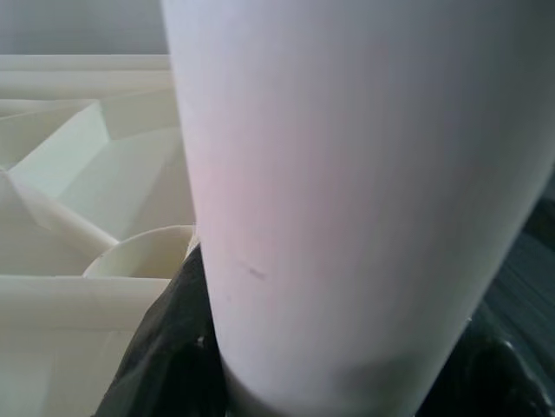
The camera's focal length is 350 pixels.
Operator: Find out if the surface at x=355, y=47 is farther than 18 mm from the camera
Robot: yes
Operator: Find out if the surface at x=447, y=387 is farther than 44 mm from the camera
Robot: yes
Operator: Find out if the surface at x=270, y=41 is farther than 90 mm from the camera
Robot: no
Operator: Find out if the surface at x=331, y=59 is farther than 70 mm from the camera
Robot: no
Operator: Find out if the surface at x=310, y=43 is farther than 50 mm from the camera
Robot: no
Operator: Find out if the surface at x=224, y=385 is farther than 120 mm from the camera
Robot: no
